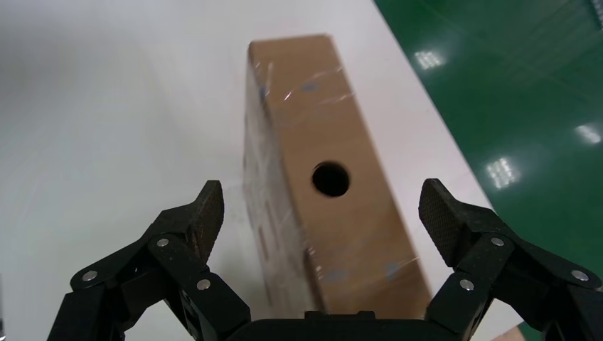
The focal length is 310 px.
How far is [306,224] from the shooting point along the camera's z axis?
0.135 m

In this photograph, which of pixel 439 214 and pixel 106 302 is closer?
pixel 106 302

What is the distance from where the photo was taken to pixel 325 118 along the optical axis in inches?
6.09

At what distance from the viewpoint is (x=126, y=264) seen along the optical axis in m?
0.091

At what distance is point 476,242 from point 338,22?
19.22 inches

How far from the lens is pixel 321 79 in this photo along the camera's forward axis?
163mm

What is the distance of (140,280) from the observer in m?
0.093

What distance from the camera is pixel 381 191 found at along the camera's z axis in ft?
0.473

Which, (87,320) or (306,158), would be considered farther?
(306,158)

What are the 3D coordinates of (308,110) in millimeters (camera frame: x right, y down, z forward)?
(2, -32, 156)

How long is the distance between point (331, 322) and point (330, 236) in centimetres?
6.7

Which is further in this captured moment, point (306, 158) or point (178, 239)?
point (306, 158)

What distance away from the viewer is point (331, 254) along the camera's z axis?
13.1 centimetres

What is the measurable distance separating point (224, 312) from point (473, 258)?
0.232 ft

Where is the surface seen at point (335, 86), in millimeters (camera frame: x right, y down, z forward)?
(17, -46, 162)

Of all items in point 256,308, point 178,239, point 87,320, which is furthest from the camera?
point 256,308

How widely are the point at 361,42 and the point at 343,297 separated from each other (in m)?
0.463

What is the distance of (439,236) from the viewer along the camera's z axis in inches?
5.28

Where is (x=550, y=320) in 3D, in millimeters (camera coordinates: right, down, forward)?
(72, 43, 89)

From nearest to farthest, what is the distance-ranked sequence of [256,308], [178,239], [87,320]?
[87,320], [178,239], [256,308]

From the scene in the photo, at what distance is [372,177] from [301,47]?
8.1 cm

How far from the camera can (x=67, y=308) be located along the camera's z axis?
75 mm

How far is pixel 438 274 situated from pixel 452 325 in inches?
14.04
